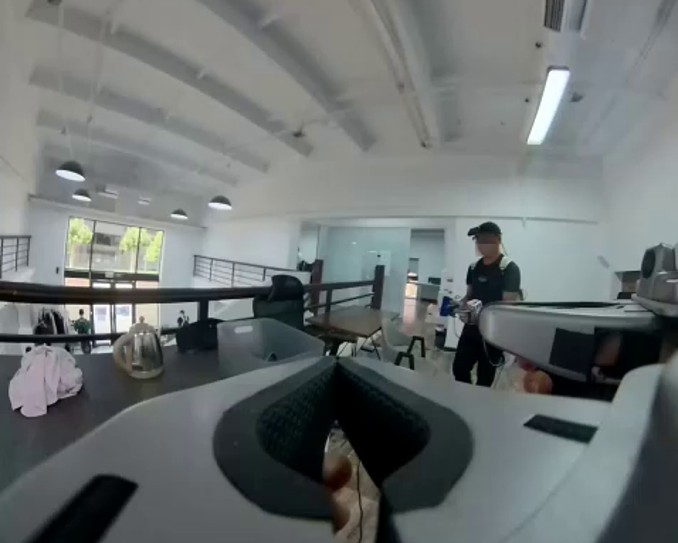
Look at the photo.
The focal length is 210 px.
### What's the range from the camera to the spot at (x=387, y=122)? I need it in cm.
301

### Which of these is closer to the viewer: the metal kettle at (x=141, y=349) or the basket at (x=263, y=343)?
metal kettle

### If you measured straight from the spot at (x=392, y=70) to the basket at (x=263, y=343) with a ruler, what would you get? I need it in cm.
280

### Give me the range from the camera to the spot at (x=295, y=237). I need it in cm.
501

